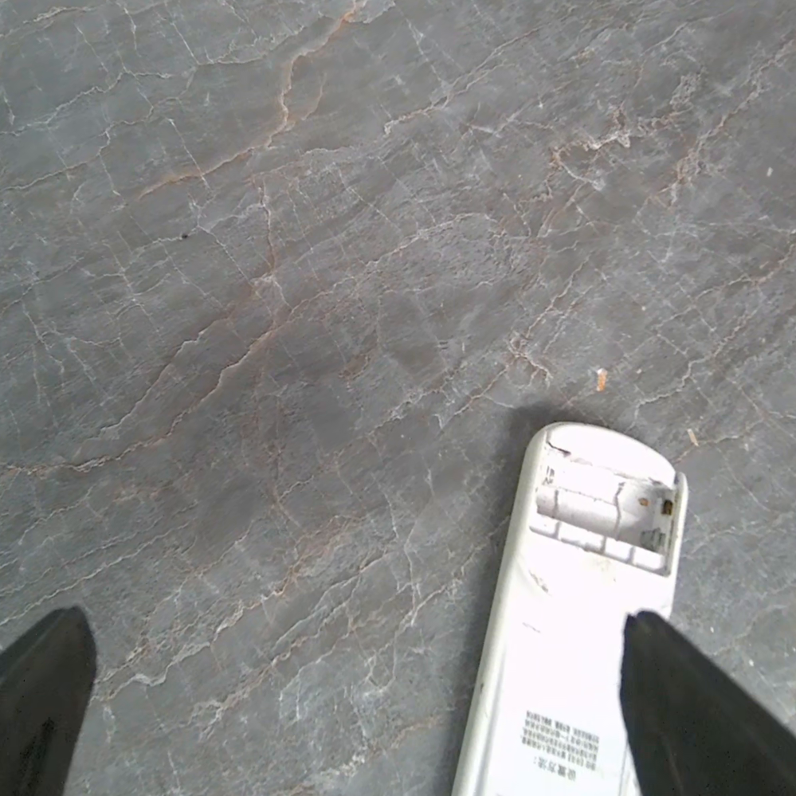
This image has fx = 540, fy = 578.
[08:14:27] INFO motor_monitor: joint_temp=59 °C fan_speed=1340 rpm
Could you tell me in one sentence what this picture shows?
A white remote control lies face down on a grey, marble-patterned surface with its battery compartment open and empty, while two dark gripper fingers show at the bottom.
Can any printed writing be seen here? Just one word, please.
Yes
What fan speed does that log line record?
1340 rpm
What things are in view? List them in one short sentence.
There is a white remote, a grey veined surface, a few tiny bits of debris and two dark gripper fingers.
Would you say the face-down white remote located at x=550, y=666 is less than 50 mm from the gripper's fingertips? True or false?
false
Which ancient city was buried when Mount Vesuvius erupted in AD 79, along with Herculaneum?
Pompeii
